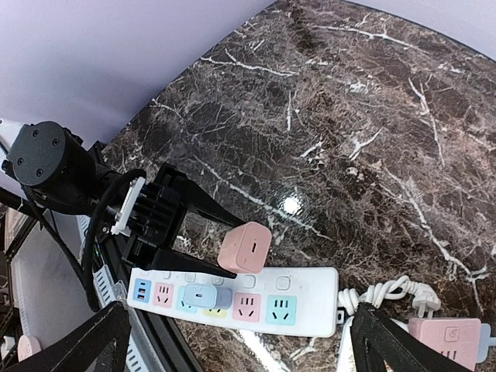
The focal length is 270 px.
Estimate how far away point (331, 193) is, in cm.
33.8
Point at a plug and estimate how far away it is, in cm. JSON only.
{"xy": [245, 246], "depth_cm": 21.3}
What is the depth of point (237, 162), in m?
0.423
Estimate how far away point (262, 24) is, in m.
0.585
